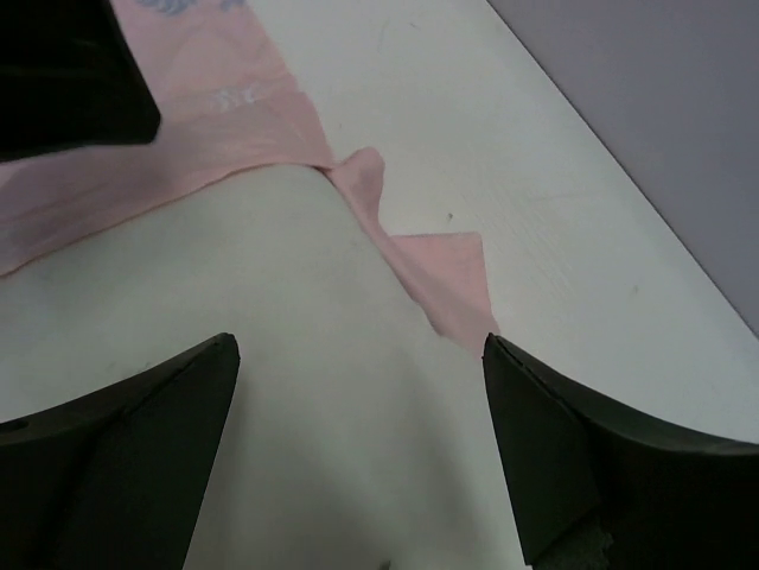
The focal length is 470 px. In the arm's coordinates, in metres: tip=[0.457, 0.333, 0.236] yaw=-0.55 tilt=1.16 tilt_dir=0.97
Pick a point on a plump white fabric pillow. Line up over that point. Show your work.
Plump white fabric pillow: pixel (275, 270)
Spot straight below the gripper: (339, 386)
Offset right in the image ≈ -0.036 m
Offset up in the image ≈ 0.044 m
Image right, in the arm's axes = (cos(yaw), sin(yaw)) = (cos(-0.55), sin(-0.55)) = (0.853, -0.523)
Image up, in the arm's axes = (-sin(yaw), cos(yaw)) = (0.523, 0.853)
Move = offset right × image right + offset up × image up = -0.036 × (0.853, -0.523) + 0.044 × (0.523, 0.853) = (-0.008, 0.056) m
Target = tip + move = (0.457, 0.333) + (-0.008, 0.056) = (0.449, 0.389) m
Distance to move = √((-0.008)² + 0.056²) = 0.057 m
Already lined up (within 0.02 m)? 0.057 ≥ 0.02, so no
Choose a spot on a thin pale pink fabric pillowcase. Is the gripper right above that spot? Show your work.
Thin pale pink fabric pillowcase: pixel (209, 42)
Spot straight below the gripper: (339, 386)
Offset right in the image ≈ -0.122 m
Offset up in the image ≈ 0.290 m
Image right, in the arm's axes = (cos(yaw), sin(yaw)) = (cos(-0.55), sin(-0.55)) = (0.853, -0.523)
Image up, in the arm's axes = (-sin(yaw), cos(yaw)) = (0.523, 0.853)
Move = offset right × image right + offset up × image up = -0.122 × (0.853, -0.523) + 0.290 × (0.523, 0.853) = (0.048, 0.311) m
Target = tip + move = (0.457, 0.333) + (0.048, 0.311) = (0.505, 0.644) m
Distance to move = √(0.048² + 0.311²) = 0.315 m
Lined up (within 0.02 m)? 0.315 ≥ 0.02, so no
